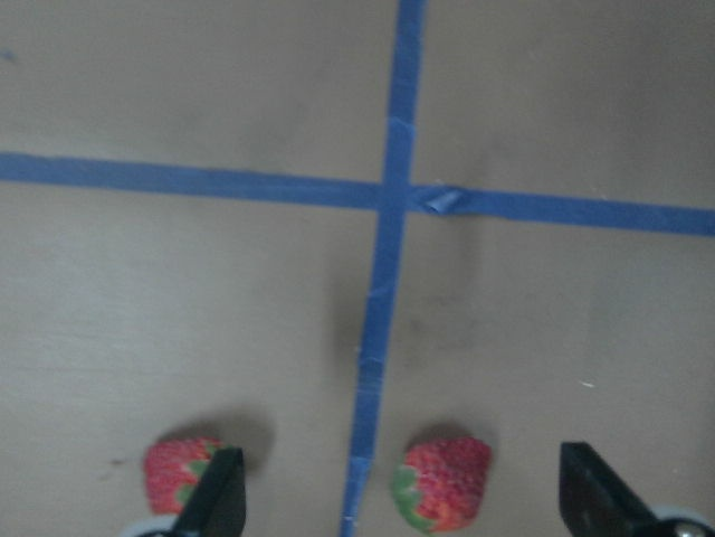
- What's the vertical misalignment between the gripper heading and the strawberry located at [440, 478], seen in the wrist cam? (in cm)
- 1.5 cm down
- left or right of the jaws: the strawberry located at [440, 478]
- right
